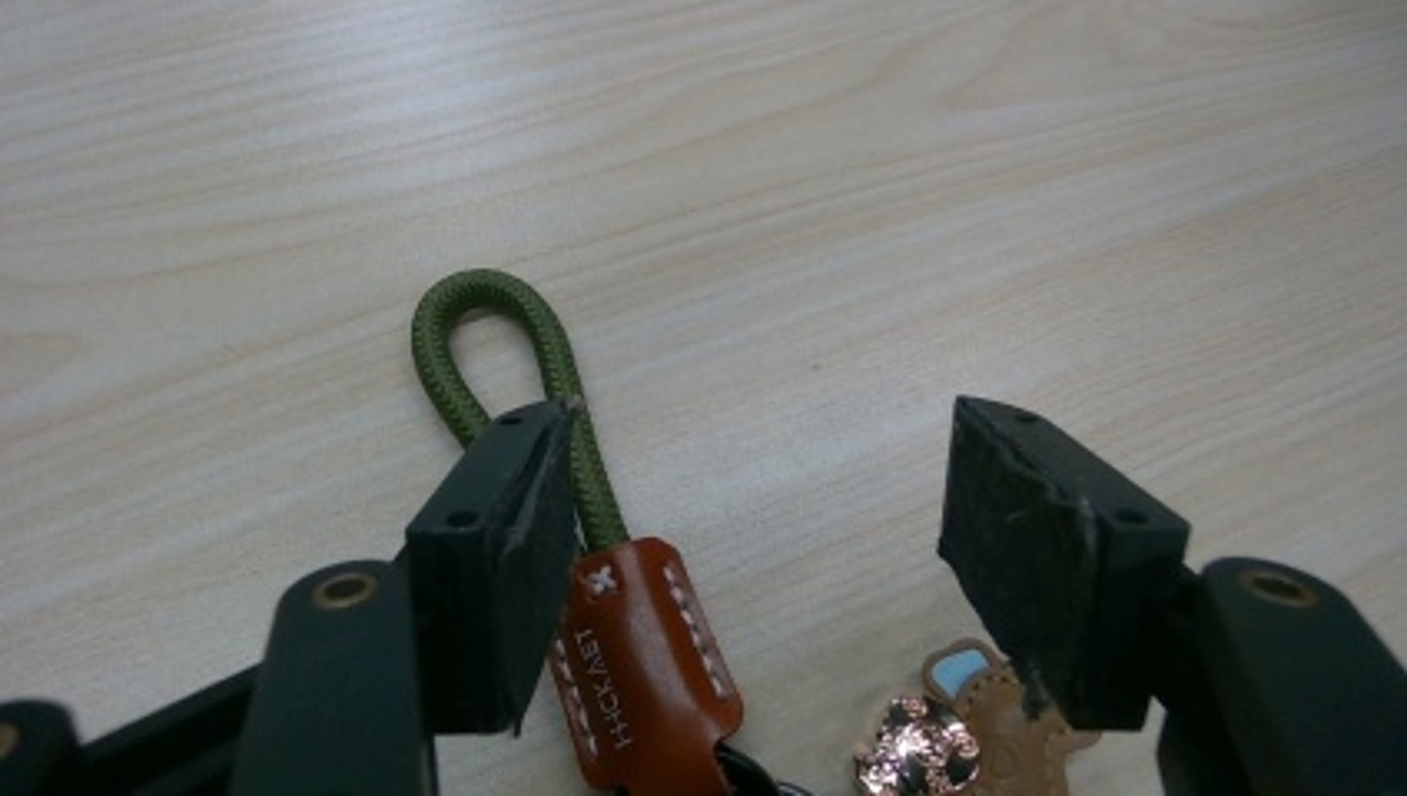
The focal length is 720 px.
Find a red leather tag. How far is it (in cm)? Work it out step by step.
Location: (648, 688)
Edge pixels: (561, 703), (717, 656)
Size in pixels = sqrt((717 - 561)^2 + (703 - 656)^2) = 163 px
Actual size ≈ 2.5 cm
Depth = focal length * actual size / size in pixels = 720 * 2.5 / 163 = 11.0 cm
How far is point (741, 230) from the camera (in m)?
0.163
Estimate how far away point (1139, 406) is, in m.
0.150
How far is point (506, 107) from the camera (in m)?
0.173
